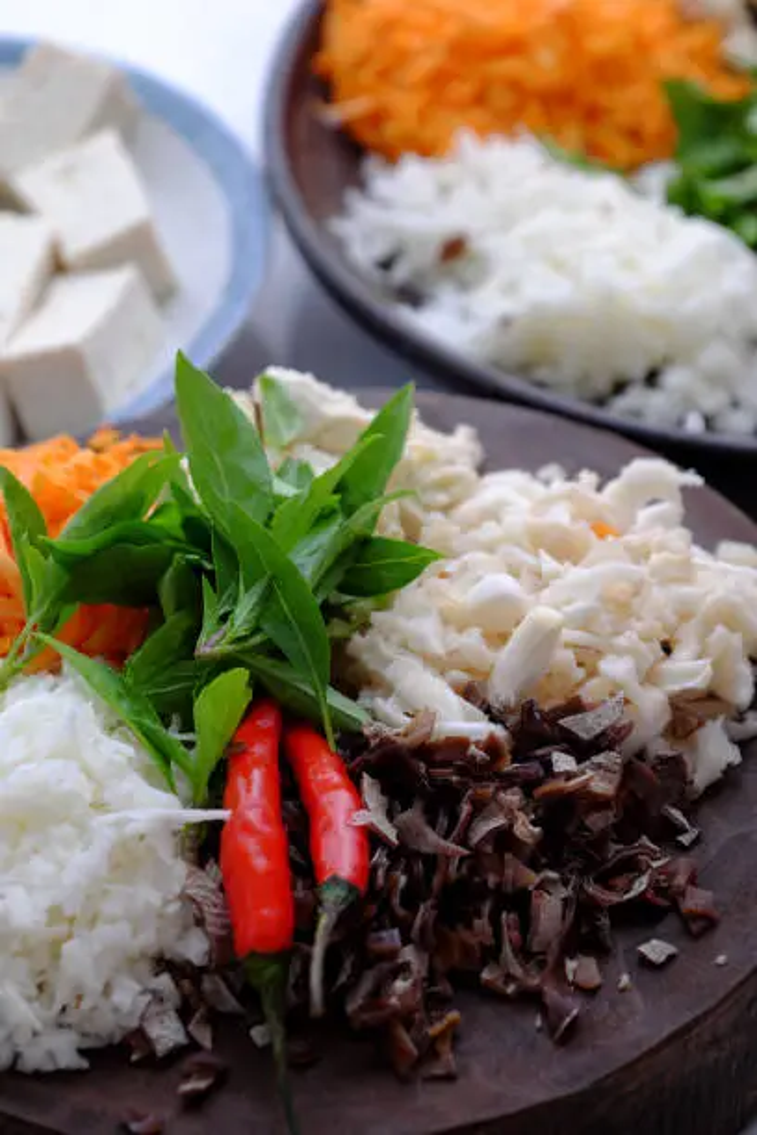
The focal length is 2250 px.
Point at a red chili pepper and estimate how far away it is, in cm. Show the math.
Pixel: (329, 841)
Edges: (314, 729), (321, 1015)
Span in pixels = sqrt((321 - 314)^2 + (1015 - 729)^2) = 286 px
Actual span ≈ 5.3 cm
Distance = focal length * actual span / span in pixels = 2250 * 5.3 / 286 = 41.7 cm
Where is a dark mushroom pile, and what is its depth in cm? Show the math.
Pixel: (498, 868)
Edges: (294, 1002), (680, 753)
Span in pixels = sqrt((680 - 294)^2 + (1002 - 753)^2) = 459 px
Actual span ≈ 8.6 cm
Distance = focal length * actual span / span in pixels = 2250 * 8.6 / 459 = 42.2 cm
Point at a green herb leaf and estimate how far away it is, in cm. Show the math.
Pixel: (286, 605)
Edges: (240, 509), (329, 731)
Span in pixels = sqrt((329 - 240)^2 + (731 - 509)^2) = 239 px
Actual span ≈ 4.6 cm
Distance = focal length * actual span / span in pixels = 2250 * 4.6 / 239 = 43.3 cm
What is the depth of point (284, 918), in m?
0.400
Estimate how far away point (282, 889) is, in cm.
40.3
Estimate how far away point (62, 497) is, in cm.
46.7
